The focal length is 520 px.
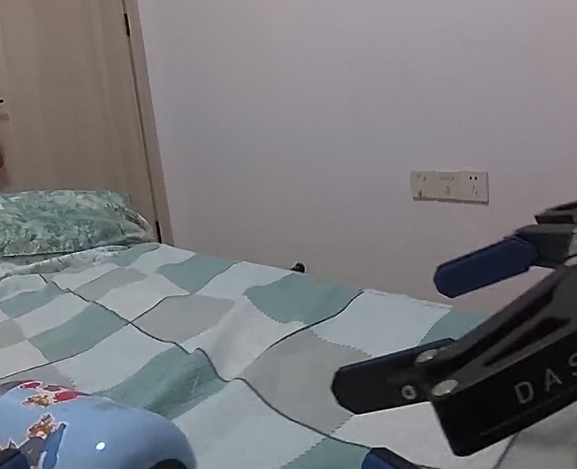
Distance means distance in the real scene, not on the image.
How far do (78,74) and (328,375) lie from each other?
6.895 feet

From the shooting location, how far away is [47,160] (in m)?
1.998

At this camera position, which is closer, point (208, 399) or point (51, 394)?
point (51, 394)

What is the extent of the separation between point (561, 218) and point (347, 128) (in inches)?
58.55

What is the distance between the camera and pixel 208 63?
204.6 centimetres

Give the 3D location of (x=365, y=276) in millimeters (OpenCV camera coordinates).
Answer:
(260, 137, 1753)

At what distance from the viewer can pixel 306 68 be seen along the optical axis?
1.729 m

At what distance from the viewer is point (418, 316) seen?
1.469 ft

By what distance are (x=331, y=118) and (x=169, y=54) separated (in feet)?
2.999

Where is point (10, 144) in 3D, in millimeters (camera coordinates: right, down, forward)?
(-1093, -400, 1879)

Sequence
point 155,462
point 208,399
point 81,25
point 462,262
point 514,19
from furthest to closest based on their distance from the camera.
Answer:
point 81,25 → point 514,19 → point 208,399 → point 462,262 → point 155,462

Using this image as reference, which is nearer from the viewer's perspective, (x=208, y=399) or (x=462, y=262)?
(x=462, y=262)

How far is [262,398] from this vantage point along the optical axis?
0.351 metres

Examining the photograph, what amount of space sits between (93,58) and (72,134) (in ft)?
1.214

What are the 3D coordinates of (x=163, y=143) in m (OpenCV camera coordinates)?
(-0.567, -0.435, 2.370)

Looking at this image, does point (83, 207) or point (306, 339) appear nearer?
point (306, 339)

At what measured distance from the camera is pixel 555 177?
1.245m

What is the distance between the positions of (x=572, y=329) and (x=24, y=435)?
224 millimetres

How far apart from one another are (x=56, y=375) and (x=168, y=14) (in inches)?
81.34

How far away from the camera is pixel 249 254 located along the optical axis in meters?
2.138

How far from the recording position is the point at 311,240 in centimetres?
188.9

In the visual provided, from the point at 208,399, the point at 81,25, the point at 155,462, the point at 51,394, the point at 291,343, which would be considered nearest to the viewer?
the point at 155,462

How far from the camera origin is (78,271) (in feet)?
2.576
